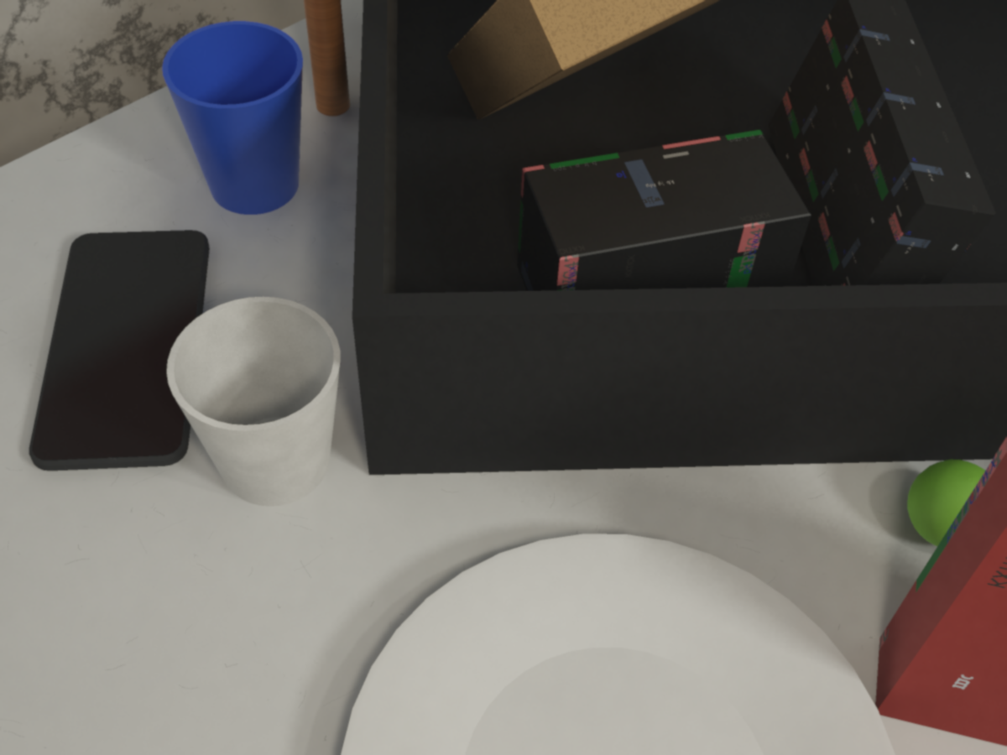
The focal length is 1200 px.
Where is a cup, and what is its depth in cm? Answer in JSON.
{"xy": [259, 385], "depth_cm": 59.0}
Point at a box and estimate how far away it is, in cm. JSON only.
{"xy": [662, 219], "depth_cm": 59.8}
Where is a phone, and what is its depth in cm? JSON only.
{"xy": [119, 351], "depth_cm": 62.4}
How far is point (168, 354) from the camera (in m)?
0.624
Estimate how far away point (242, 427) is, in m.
0.511
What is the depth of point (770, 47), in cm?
80.7
